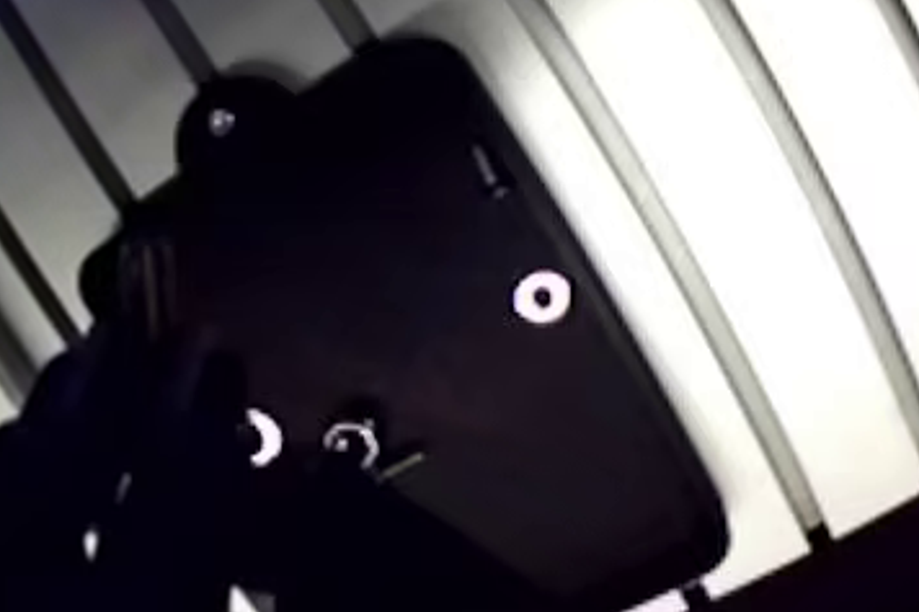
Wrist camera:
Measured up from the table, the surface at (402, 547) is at 8.1 in.
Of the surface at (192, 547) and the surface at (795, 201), the surface at (795, 201) is lower.
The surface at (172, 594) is 8.7 in above the table.
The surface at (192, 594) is 8.7 in above the table.
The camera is 12.0 in above the table.
